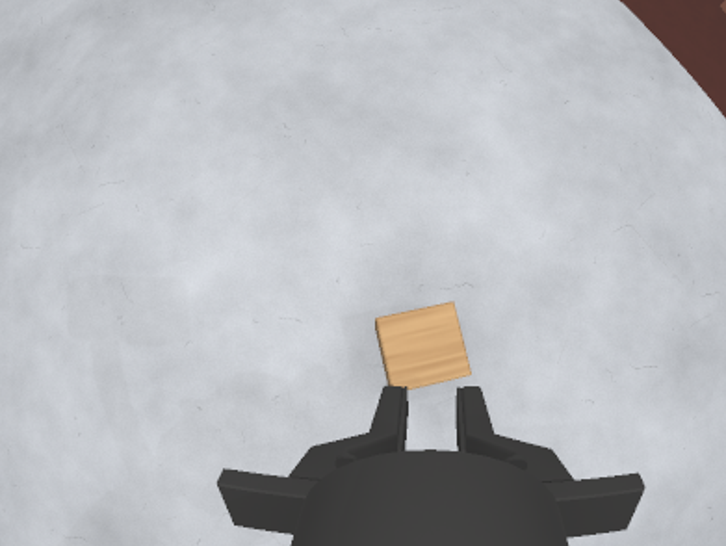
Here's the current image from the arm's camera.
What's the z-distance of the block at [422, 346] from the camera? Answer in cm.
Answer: 16.9 centimetres
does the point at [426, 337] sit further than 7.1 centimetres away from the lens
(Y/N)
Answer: Y
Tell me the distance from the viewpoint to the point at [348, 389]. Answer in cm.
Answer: 19.7 centimetres
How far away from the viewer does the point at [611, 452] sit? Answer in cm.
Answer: 18.6 centimetres
